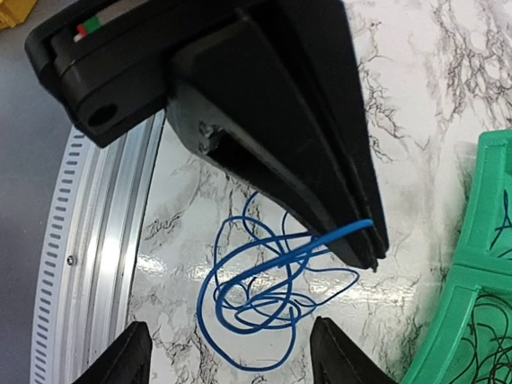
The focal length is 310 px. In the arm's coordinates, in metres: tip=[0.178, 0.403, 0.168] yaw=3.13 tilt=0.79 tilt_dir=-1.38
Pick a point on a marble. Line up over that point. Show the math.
Marble: at (438, 30)
Where the gripper would land: (269, 302)
Error right in the image ~ 0.221 m
Error up in the image ~ 0.271 m
Image right, in the arm's axes = (cos(yaw), sin(yaw)) = (cos(3.13), sin(3.13)) = (-1.000, 0.012)
Image up, in the arm's axes = (-sin(yaw), cos(yaw)) = (-0.012, -1.000)
Move = error right * image right + error up * image up = 0.221 * (-1.000, 0.012) + 0.271 * (-0.012, -1.000) = (-0.224, -0.268) m
Goal = tip + move = (0.178, 0.403) + (-0.224, -0.268) = (-0.046, 0.135) m
Length of the move = sqrt((-0.224)**2 + (-0.268)**2) = 0.349 m
Lined up before the move (within 0.02 m)? 0.349 >= 0.02, so no
